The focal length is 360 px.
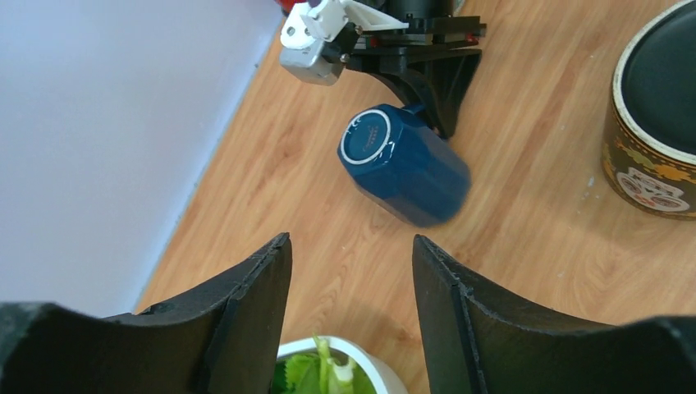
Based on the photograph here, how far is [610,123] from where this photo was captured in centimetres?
21.3

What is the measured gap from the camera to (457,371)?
0.086 m

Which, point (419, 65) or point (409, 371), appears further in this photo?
point (409, 371)

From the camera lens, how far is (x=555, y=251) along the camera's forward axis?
287mm

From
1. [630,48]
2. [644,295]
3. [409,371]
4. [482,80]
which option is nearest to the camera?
[630,48]

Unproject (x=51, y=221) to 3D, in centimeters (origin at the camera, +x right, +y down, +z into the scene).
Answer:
(-41.3, 2.8, 47.8)

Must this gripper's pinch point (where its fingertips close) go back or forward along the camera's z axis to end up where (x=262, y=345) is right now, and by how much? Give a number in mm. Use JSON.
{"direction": "back", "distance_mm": 50}

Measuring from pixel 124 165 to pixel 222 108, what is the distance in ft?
0.559

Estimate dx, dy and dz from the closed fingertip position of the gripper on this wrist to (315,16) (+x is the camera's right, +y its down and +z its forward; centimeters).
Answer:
(-2.0, -12.1, 5.0)

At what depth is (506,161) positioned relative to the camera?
32.6cm

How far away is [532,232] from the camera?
0.983 ft

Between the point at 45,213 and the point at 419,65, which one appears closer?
the point at 419,65

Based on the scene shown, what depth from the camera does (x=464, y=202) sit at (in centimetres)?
33.3

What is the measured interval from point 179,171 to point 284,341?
1.119 ft

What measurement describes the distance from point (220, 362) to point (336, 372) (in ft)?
0.783

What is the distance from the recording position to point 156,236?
592mm

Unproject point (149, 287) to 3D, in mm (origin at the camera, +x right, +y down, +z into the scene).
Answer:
(-335, 143, 577)

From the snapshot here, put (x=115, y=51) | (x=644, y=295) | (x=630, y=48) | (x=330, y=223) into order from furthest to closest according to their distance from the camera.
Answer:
(x=115, y=51), (x=330, y=223), (x=644, y=295), (x=630, y=48)

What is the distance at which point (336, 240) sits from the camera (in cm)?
40.4

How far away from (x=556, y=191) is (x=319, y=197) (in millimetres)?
253

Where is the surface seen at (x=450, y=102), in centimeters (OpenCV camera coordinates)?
(8.3, -8.5, 30.7)

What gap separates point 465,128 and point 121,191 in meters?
0.494

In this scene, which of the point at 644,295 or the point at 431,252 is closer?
the point at 431,252

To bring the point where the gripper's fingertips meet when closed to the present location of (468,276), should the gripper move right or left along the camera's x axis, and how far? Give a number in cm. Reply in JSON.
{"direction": "right", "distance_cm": 3.4}

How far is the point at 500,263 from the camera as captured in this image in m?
0.307

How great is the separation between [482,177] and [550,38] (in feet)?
0.482

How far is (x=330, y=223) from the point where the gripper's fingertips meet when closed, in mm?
267
